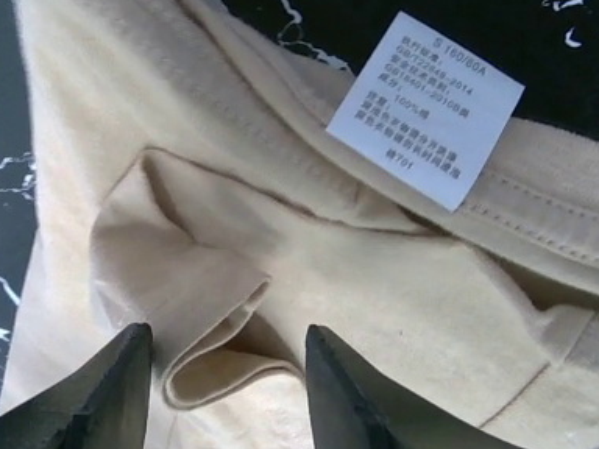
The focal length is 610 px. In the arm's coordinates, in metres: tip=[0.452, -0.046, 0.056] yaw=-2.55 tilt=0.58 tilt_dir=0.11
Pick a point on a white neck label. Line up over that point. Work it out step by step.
White neck label: at (426, 109)
Spot straight below the gripper: (255, 306)
Error right in the image ~ 0.032 m
Error up in the image ~ 0.056 m
Image right, in the arm's axes = (cos(yaw), sin(yaw)) = (cos(-2.55), sin(-2.55)) = (-0.830, -0.558)
Image up, in the arm's axes = (-sin(yaw), cos(yaw)) = (0.558, -0.830)
Move = error right * image right + error up * image up = 0.032 * (-0.830, -0.558) + 0.056 * (0.558, -0.830) = (0.005, -0.064) m
New position = tip + move = (0.452, -0.046) + (0.005, -0.064) = (0.457, -0.110) m
Distance to move = sqrt(0.005**2 + (-0.064)**2) = 0.064 m
Lined up to begin with (within 0.02 m)? 0.064 >= 0.02, so no
